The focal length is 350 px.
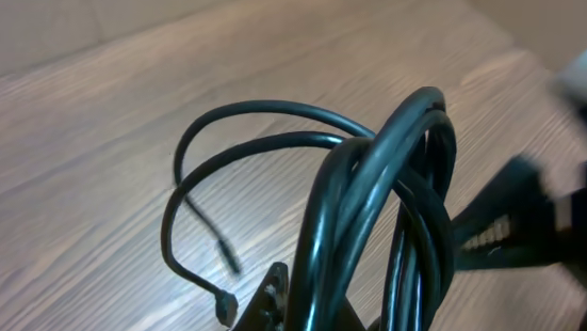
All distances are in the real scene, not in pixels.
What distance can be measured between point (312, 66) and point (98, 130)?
33.8 centimetres

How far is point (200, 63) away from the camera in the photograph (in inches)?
21.47

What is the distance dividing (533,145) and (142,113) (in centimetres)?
65.4

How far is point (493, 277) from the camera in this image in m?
0.465

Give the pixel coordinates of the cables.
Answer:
[332,223]

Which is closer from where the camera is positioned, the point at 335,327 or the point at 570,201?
the point at 335,327

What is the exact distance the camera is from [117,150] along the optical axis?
45.2 cm

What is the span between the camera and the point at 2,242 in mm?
378

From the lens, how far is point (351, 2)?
0.698 metres

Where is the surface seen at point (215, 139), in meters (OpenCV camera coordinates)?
(-0.108, -0.037, 0.487)

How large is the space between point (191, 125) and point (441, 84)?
0.455 meters

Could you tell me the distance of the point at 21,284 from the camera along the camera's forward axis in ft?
1.192

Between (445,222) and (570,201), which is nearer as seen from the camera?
(445,222)

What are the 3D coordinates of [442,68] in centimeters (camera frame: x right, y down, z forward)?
(29.0, -18.7, 65.6)

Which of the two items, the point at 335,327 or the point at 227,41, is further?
the point at 227,41

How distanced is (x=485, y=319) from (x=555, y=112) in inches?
18.47

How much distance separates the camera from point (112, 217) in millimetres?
411

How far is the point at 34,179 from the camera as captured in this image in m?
0.415
